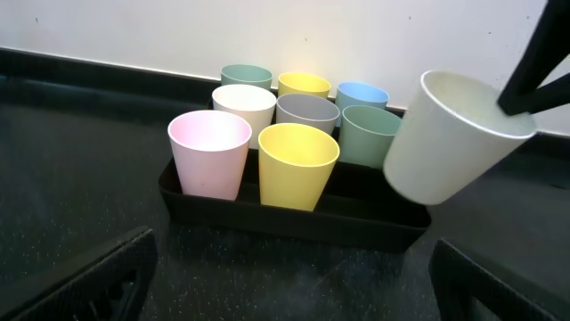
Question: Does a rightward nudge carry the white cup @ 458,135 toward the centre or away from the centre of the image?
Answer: Away from the centre

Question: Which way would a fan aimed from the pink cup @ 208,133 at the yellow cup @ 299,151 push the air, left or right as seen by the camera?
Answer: Right

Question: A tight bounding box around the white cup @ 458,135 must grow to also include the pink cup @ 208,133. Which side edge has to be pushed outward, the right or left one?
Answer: Left

